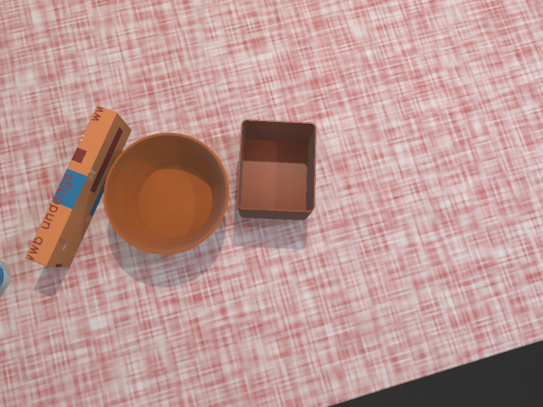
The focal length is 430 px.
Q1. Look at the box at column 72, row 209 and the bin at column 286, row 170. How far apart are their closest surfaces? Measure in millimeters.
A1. 143

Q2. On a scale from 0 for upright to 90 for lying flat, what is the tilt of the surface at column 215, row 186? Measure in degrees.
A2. 27

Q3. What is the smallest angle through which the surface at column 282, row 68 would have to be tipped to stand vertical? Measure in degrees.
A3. 90

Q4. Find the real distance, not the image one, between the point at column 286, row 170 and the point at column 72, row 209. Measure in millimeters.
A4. 255

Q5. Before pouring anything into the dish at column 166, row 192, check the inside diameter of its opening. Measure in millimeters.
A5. 133

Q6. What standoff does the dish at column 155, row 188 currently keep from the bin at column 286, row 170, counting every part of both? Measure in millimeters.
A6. 9

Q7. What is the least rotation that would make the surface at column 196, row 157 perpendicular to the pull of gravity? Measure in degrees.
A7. 66

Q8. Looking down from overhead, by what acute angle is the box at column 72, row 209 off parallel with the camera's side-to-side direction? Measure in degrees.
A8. 70

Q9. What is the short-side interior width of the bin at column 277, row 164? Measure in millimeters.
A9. 84

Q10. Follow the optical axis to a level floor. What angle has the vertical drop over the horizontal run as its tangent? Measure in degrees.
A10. 80

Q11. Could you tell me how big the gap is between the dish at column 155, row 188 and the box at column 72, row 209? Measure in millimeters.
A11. 20

